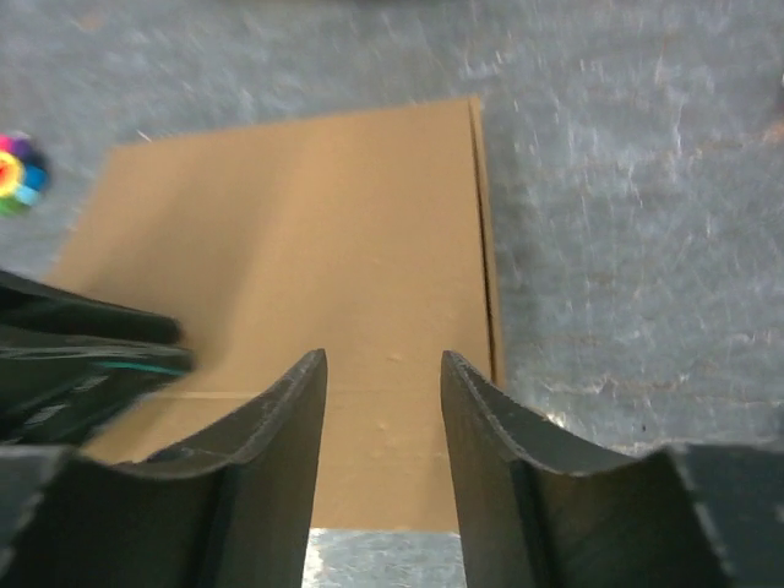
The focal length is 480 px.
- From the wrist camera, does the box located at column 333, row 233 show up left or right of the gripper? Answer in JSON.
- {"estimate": "left"}
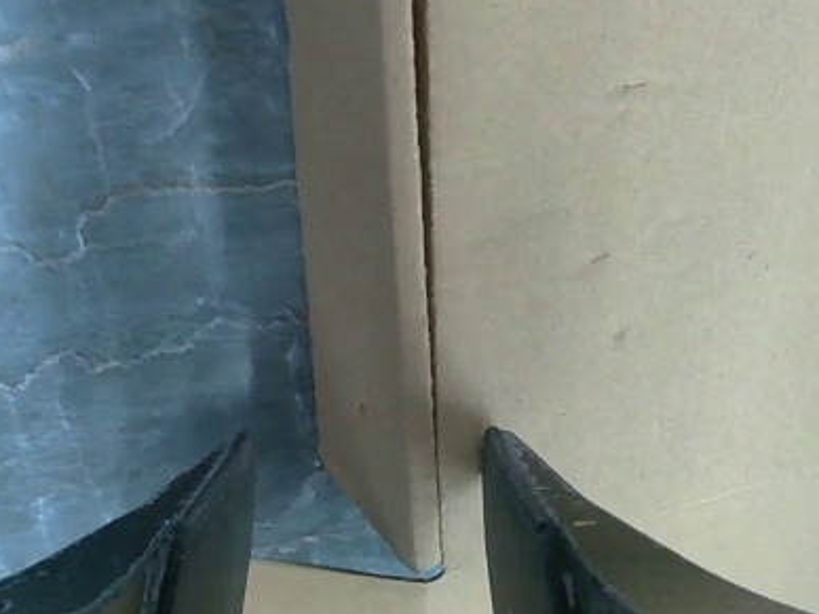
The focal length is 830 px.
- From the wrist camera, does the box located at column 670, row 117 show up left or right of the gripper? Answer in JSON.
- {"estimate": "right"}
